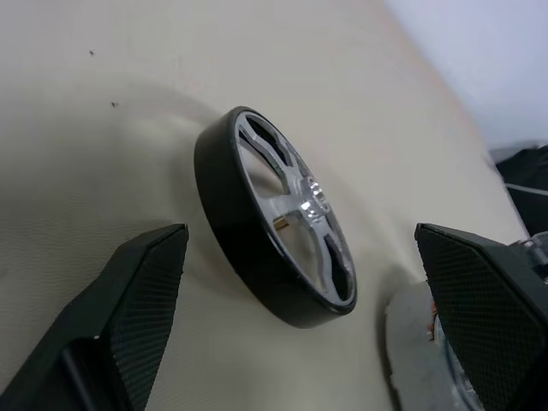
I'd like the distance from the camera to point (80, 261). No need to be exact. Write numbers in words.
Nine centimetres
I'd like the distance from the camera to point (179, 205). No need to be exact. Write numbers in words.
Twelve centimetres
I'd like the distance from the camera to point (262, 277). No need to be exact. Write numbers in words.
Ten centimetres
